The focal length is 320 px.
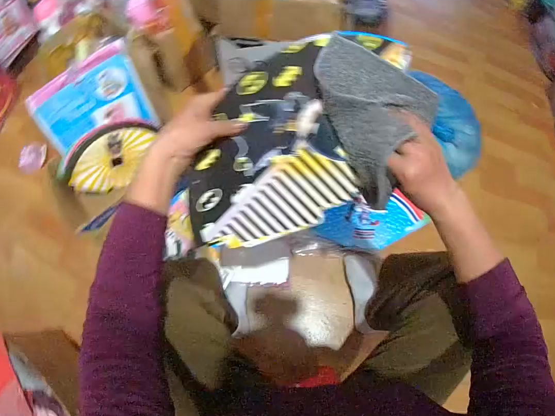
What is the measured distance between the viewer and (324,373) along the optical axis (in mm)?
671

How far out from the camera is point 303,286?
0.828 meters

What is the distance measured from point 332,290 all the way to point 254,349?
0.850 feet

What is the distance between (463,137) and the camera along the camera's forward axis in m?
0.835

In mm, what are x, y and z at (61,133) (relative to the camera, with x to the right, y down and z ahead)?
(-607, -197, 722)

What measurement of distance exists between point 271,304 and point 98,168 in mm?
636

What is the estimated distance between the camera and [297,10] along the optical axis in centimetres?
79.6

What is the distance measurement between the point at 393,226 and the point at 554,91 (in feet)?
3.501

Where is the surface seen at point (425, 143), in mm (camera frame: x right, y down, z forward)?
(170, -71, 330)

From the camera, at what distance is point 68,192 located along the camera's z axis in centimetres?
81.0

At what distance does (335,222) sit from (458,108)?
0.565 m

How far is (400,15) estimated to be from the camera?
47.33 inches

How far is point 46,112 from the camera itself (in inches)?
25.53

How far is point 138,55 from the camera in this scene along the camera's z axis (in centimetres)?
78.1

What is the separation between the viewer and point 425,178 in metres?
0.332

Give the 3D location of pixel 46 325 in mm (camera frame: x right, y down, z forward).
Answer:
(-792, 424, 825)
